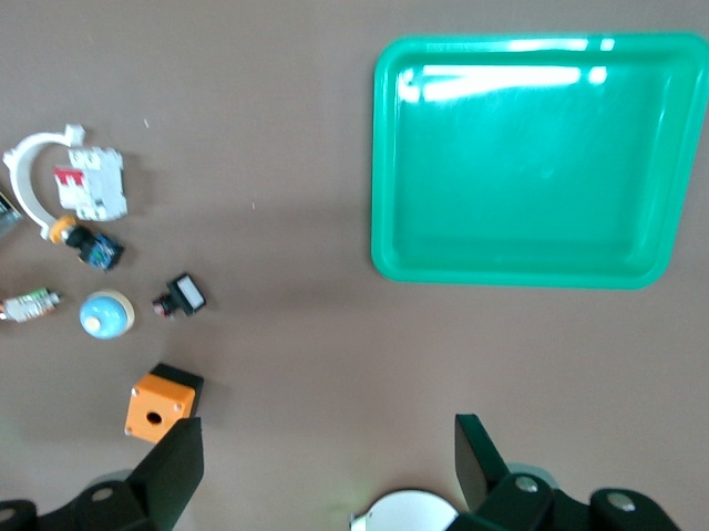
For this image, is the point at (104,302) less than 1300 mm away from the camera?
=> yep
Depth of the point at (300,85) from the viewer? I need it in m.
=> about 0.480 m
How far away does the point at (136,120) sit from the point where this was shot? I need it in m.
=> about 0.509 m
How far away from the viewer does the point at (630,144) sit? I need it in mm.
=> about 465 mm
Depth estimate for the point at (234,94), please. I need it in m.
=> about 0.490 m
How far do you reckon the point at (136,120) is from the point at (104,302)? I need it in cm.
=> about 23.9 cm
